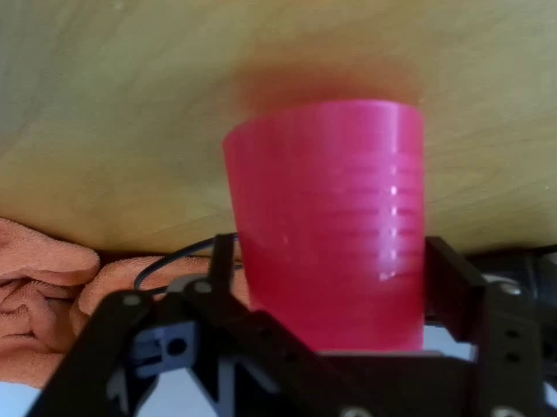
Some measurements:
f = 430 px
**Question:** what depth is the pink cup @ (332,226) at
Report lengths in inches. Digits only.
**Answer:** 5.2

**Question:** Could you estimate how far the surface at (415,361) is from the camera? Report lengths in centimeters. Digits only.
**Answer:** 9.5

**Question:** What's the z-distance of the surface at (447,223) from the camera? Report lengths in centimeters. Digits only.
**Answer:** 25.8

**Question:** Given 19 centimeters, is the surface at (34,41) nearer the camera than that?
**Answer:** yes

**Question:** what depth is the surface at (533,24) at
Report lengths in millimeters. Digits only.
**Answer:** 127

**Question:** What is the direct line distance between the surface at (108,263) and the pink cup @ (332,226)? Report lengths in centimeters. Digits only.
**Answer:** 35.0

